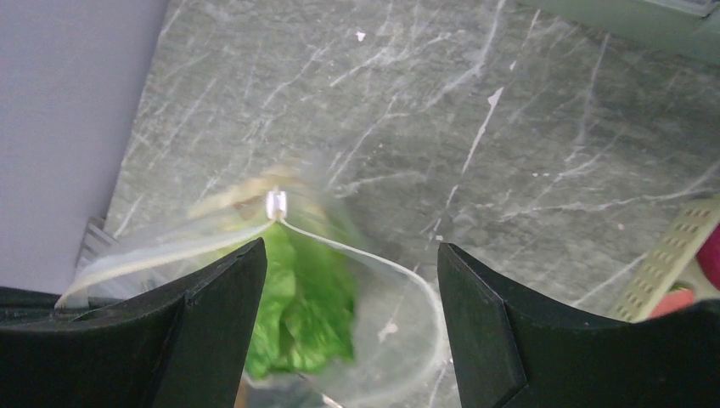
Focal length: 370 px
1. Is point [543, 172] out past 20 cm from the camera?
Yes
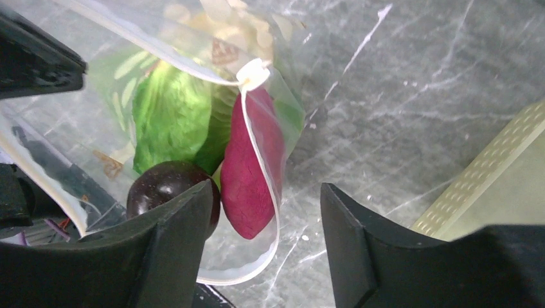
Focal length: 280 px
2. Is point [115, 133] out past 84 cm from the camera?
No
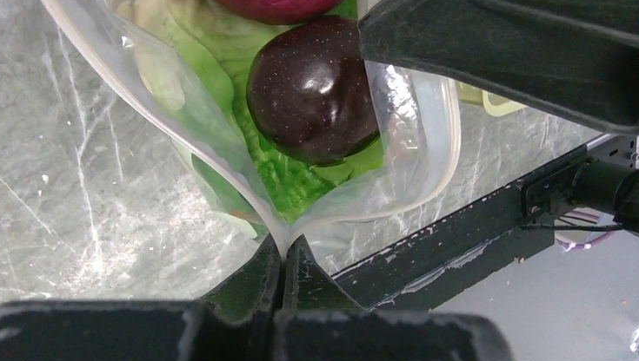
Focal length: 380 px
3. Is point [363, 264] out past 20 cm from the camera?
Yes
